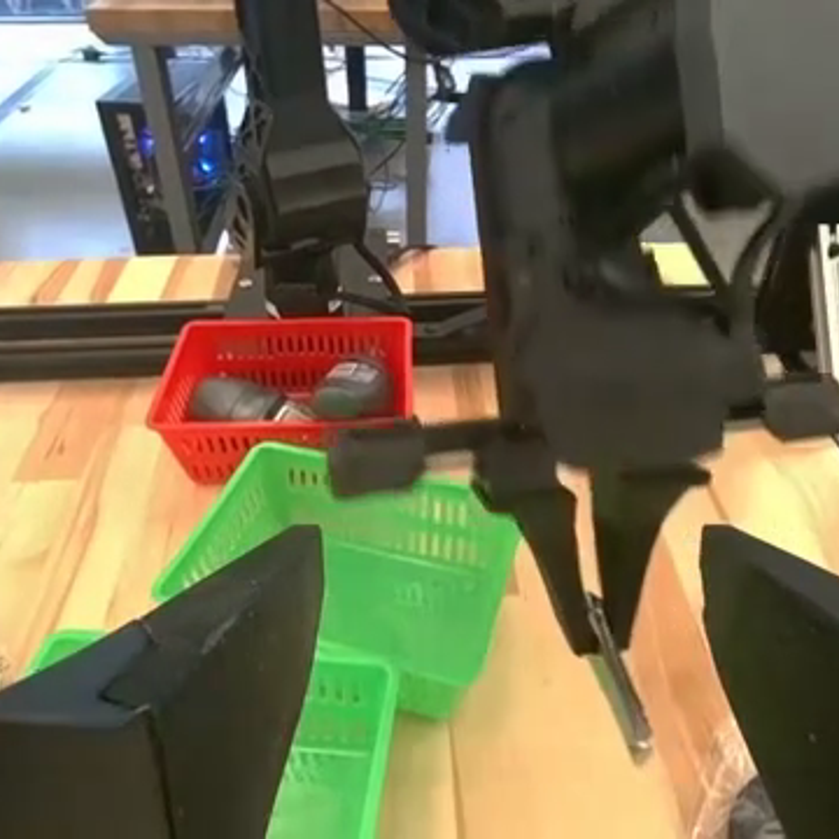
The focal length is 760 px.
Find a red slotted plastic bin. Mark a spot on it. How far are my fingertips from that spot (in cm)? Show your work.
Where the fingertips would meet: pixel (524, 558), depth ≈ 11.0 cm
Red slotted plastic bin: pixel (280, 353), depth ≈ 51.7 cm
Ahead = object depth - fingertip depth = 51.7 - 11.0 = 40.7 cm
Right of the fingertips ≈ -12.9 cm
Down from the fingertips ≈ -6.9 cm
Total distance = sqrt(ahead^2 + right^2 + down^2) = sqrt(40.7^2 + (-12.9)^2 + (-6.9)^2) = 43.2 cm
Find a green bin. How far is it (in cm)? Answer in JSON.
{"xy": [420, 551], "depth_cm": 42.5}
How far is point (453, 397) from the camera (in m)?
0.54
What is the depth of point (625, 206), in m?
0.23
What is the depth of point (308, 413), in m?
0.46
